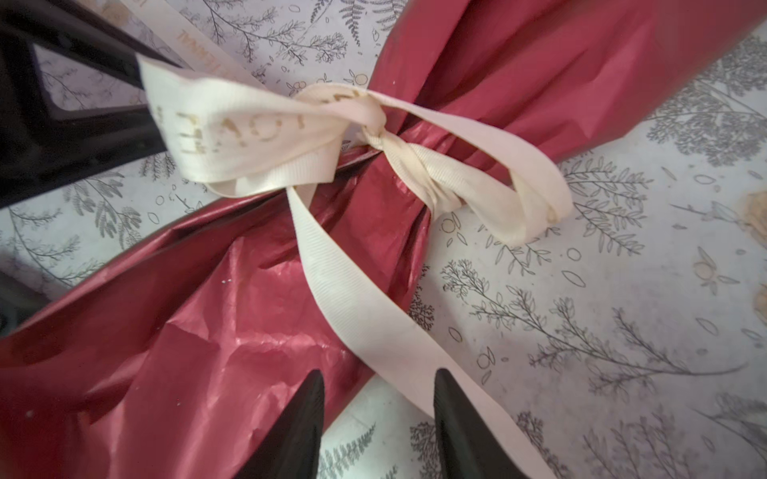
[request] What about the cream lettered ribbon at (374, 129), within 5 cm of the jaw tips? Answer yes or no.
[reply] No.
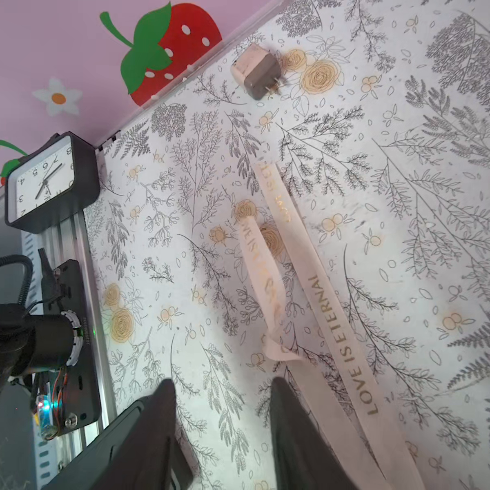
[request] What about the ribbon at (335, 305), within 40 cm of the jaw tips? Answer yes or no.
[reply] Yes.
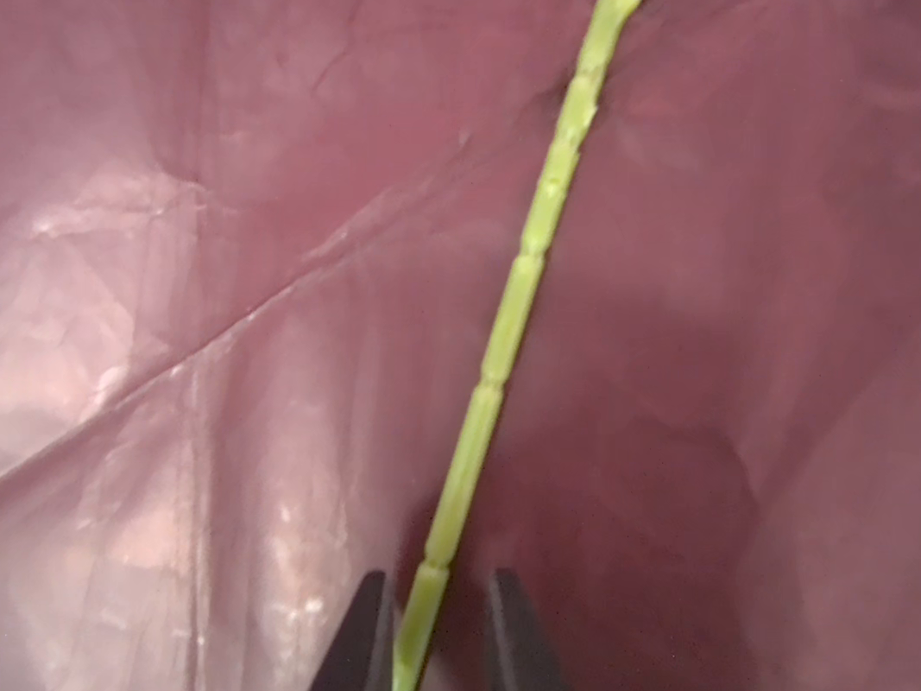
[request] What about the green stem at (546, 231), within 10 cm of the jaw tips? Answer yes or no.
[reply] Yes.
